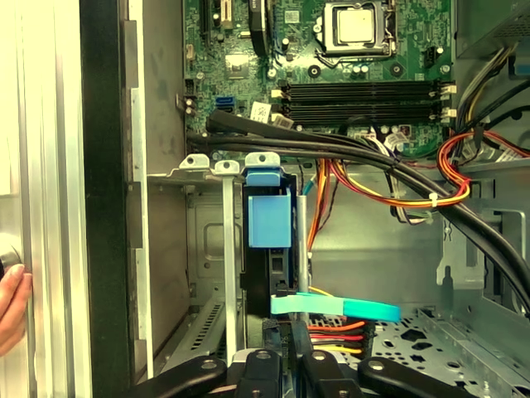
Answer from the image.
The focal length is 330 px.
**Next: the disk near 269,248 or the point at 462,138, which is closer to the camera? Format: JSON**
{"value": "disk near 269,248"}

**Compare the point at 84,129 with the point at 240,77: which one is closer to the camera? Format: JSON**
{"value": "point at 84,129"}

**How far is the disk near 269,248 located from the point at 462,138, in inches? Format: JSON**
{"value_in": 8.7}

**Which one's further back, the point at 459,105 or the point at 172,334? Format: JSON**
{"value": "point at 459,105"}

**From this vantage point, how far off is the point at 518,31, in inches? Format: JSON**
{"value_in": 10.1}

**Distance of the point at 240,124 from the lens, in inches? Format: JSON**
{"value_in": 9.3}

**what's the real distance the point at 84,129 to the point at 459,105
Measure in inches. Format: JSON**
{"value_in": 11.8}

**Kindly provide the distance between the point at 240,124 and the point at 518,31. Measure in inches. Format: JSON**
{"value_in": 9.2}

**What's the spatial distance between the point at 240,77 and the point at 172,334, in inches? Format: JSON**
{"value_in": 9.0}

